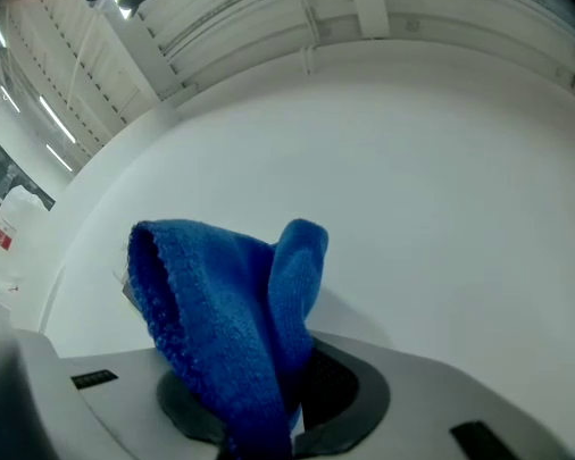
the spot at (x=294, y=316) distance from viewpoint - 2.9 inches
real distance the spot at (x=286, y=340) to the spot at (x=294, y=316) - 0.5 inches
Distance (the spot at (x=285, y=299), the spot at (x=215, y=220)) - 6.5 inches
